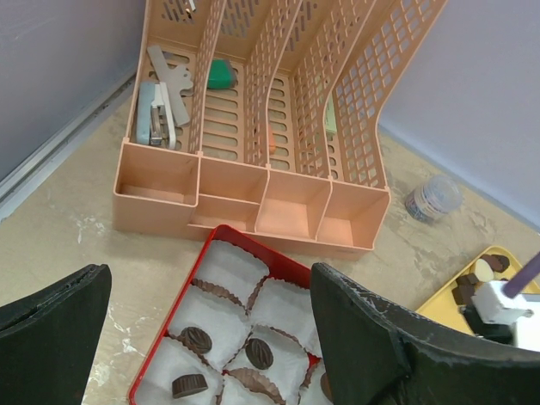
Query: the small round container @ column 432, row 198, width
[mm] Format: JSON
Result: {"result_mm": 77}
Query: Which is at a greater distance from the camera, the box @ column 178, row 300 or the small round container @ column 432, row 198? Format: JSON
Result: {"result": "small round container"}
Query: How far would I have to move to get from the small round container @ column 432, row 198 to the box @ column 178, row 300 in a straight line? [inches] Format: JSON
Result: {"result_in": 16.0}
